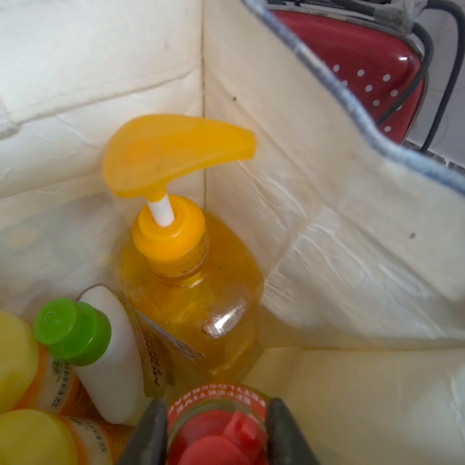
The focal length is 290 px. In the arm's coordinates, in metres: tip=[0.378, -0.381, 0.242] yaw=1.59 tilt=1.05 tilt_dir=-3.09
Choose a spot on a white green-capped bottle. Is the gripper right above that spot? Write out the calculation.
White green-capped bottle: at (110, 350)
Going straight down, the gripper lands at: (216, 414)
Error right in the image ~ -0.064 m
Error up in the image ~ 0.037 m
Image right, in the arm's axes = (cos(yaw), sin(yaw)) = (cos(1.59), sin(1.59)) = (-0.019, 1.000)
Image up, in the arm's axes = (-sin(yaw), cos(yaw)) = (-1.000, -0.019)
Move = error right * image right + error up * image up = -0.064 * (-0.019, 1.000) + 0.037 * (-1.000, -0.019) = (-0.036, -0.065) m
New position = tip + move = (0.378, -0.381) + (-0.036, -0.065) = (0.342, -0.446) m
Length of the move = sqrt((-0.036)**2 + (-0.065)**2) = 0.074 m
Lined up (within 0.02 m)? 0.074 >= 0.02, so no
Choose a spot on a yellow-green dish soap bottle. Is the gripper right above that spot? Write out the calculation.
Yellow-green dish soap bottle: at (215, 463)
Going straight down, the gripper lands at: (216, 414)
Error right in the image ~ 0.001 m
Error up in the image ~ -0.012 m
Image right, in the arm's axes = (cos(yaw), sin(yaw)) = (cos(1.59), sin(1.59)) = (-0.019, 1.000)
Image up, in the arm's axes = (-sin(yaw), cos(yaw)) = (-1.000, -0.019)
Move = error right * image right + error up * image up = 0.001 * (-0.019, 1.000) + (-0.012) * (-1.000, -0.019) = (0.012, 0.001) m
New position = tip + move = (0.378, -0.381) + (0.012, 0.001) = (0.390, -0.380) m
Length of the move = sqrt(0.012**2 + 0.001**2) = 0.012 m
Lined up (within 0.02 m)? 0.012 < 0.02, so yes
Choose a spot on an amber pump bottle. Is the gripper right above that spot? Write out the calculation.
Amber pump bottle: at (191, 287)
Going straight down, the gripper lands at: (216, 414)
Error right in the image ~ -0.015 m
Error up in the image ~ 0.060 m
Image right, in the arm's axes = (cos(yaw), sin(yaw)) = (cos(1.59), sin(1.59)) = (-0.019, 1.000)
Image up, in the arm's axes = (-sin(yaw), cos(yaw)) = (-1.000, -0.019)
Move = error right * image right + error up * image up = -0.015 * (-0.019, 1.000) + 0.060 * (-1.000, -0.019) = (-0.060, -0.016) m
New position = tip + move = (0.378, -0.381) + (-0.060, -0.016) = (0.318, -0.397) m
Length of the move = sqrt((-0.060)**2 + (-0.016)**2) = 0.062 m
Lined up (within 0.02 m)? 0.062 >= 0.02, so no
